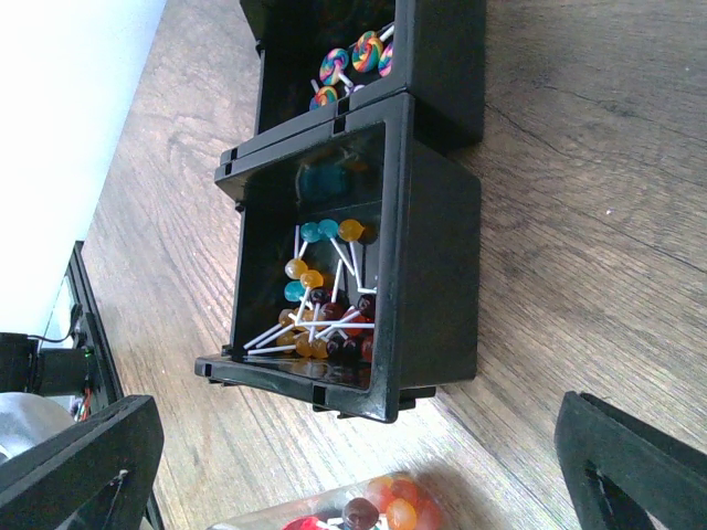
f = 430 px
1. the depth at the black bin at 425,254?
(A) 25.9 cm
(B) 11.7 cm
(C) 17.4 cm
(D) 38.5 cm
C
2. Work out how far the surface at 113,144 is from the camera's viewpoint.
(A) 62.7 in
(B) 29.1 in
B
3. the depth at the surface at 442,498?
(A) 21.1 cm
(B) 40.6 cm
A
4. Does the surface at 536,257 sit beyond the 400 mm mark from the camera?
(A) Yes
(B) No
B
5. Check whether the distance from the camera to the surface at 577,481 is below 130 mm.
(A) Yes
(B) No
A
